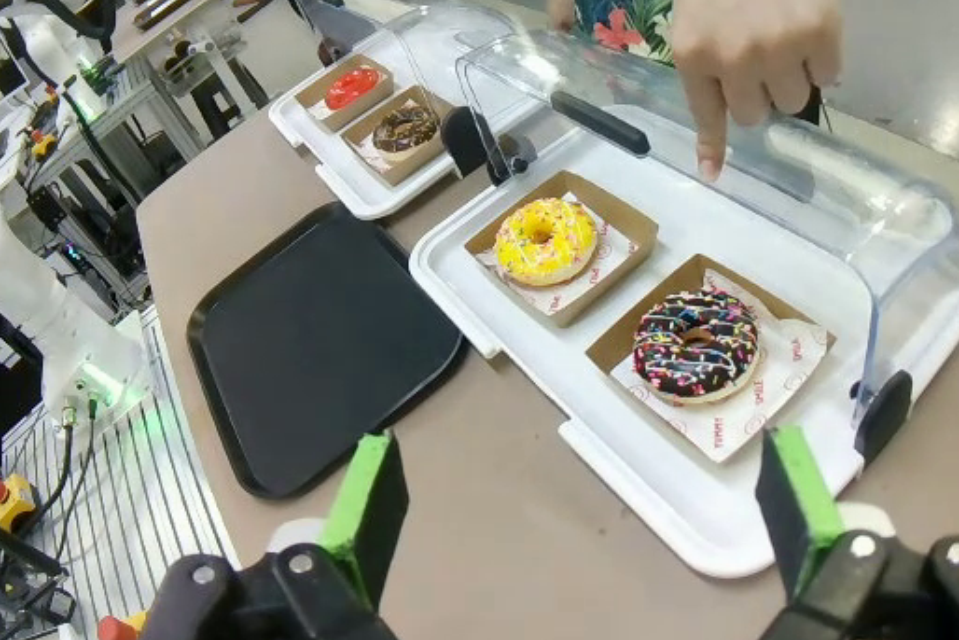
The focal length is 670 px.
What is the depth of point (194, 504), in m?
0.70
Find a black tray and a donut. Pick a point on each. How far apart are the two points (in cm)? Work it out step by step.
Black tray: pixel (319, 340), depth ≈ 65.3 cm
Donut: pixel (696, 336), depth ≈ 48.1 cm
Difference across the image ≈ 34.5 cm
Depth difference = 65.3 - 48.1 = 17.2 cm
Total distance = sqrt(difference across the image^2 + depth difference^2) = sqrt(34.5^2 + 17.2^2) = 38.5 cm
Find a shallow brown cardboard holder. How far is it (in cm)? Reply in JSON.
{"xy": [614, 209], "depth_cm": 61.8}
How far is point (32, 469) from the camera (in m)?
0.83
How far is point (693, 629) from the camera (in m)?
0.37
